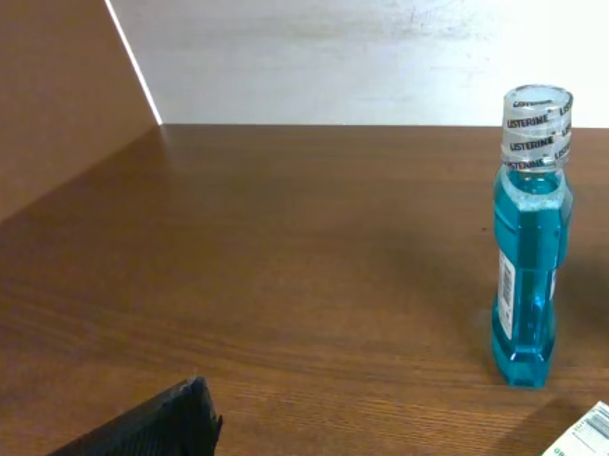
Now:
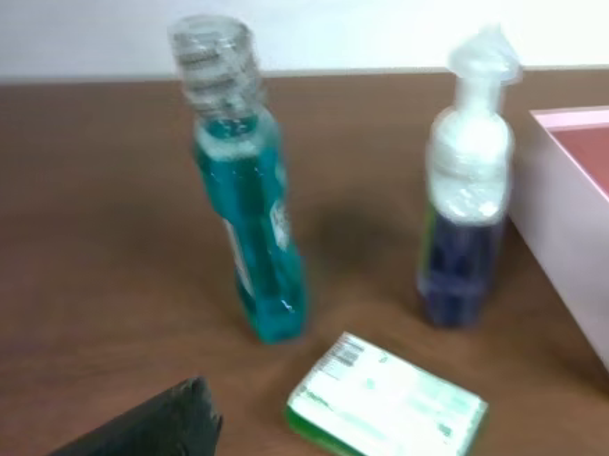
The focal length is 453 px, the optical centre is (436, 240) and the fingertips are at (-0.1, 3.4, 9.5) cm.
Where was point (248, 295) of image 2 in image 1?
[505, 337]
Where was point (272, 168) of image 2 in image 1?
[566, 224]
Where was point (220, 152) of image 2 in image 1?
[524, 202]
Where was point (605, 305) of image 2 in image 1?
out of view
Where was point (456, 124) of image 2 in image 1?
out of view
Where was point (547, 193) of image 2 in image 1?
out of view
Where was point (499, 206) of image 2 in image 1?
out of view
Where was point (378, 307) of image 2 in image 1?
out of view
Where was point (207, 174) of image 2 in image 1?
[499, 219]
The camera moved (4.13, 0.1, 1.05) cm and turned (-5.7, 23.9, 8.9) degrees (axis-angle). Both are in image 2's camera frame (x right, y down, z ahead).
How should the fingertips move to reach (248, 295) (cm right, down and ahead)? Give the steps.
Same point in image 1: (505, 337)
Lens distortion: small
Corrected for the turn = (505, 337) rotated by (5.7, -23.9, -8.9) degrees = (325, 295)
Parallax in x = 325 - 248 = 77 px
Pixels from centre = 325 - 436 = -111 px
Depth = (focal length * move right - pixels from centre * move ahead) / parallax = (453 * 4.13 - (-111) * 1.05) / 77 = (1870.89 - (-116.55)) / 77 = 1987.44 / 77 = 25.8 cm
Right of the camera = (x - centre x) * depth / focal length = (248 - 436) * 25.8 / 453 = -10.7 cm
Down from the camera = (y - centre y) * depth / focal length = (295 - 240) * 25.8 / 453 = 3.1 cm
From the fingertips = (right, down, depth) - fingertips = (-10.7, 3.1, 25.8) - (-0.1, 3.4, 9.5) = (-10.6, -0.3, 16.3) cm
Between the fingers? no
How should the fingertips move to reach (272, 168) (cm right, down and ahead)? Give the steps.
Same point in image 1: (566, 224)
Lens distortion: small
Corrected for the turn = (566, 224) rotated by (5.7, -23.9, -8.9) degrees = (367, 174)
Parallax in x = 367 - 272 = 95 px
Pixels from centre = 367 - 436 = -69 px
Depth = (focal length * move right - pixels from centre * move ahead) / parallax = (453 * 4.13 - (-69) * 1.05) / 95 = (1870.89 - (-72.45)) / 95 = 1943.34 / 95 = 20.5 cm
Right of the camera = (x - centre x) * depth / focal length = (272 - 436) * 20.5 / 453 = -7.4 cm
Down from the camera = (y - centre y) * depth / focal length = (168 - 240) * 20.5 / 453 = -3.3 cm
From the fingertips = (right, down, depth) - fingertips = (-7.4, -3.3, 20.5) - (-0.1, 3.4, 9.5) = (-7.3, -6.7, 11.0) cm
Between the fingers? no
